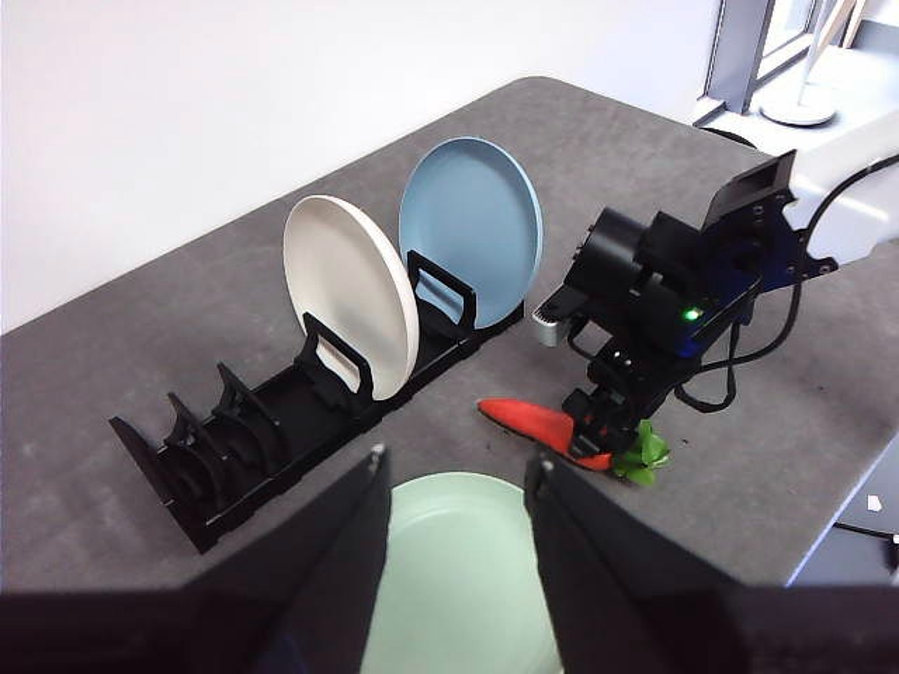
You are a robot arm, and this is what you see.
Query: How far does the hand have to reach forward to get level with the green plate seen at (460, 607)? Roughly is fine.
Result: 29 cm
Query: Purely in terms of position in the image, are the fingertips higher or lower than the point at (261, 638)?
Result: higher
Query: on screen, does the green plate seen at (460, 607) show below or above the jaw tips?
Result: below
